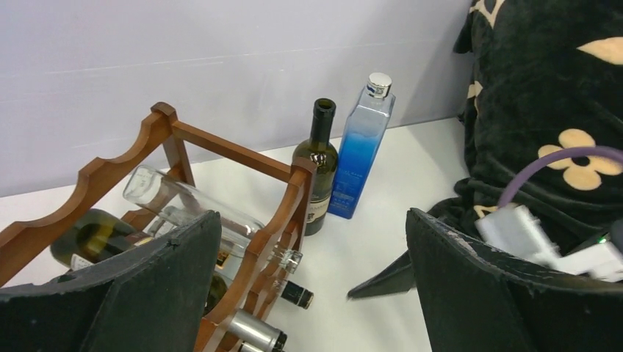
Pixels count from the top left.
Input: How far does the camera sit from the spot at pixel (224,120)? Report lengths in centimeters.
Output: 66.8 centimeters
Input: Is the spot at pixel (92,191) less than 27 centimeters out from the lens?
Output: Nope
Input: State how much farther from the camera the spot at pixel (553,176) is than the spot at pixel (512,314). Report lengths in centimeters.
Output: 48.1 centimeters
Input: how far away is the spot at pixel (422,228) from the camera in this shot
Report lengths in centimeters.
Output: 12.5 centimeters
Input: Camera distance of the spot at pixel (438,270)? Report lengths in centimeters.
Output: 10.9 centimeters
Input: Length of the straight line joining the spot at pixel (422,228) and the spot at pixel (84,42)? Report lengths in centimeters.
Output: 56.2 centimeters
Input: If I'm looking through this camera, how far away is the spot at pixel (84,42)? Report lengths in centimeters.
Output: 46.8 centimeters
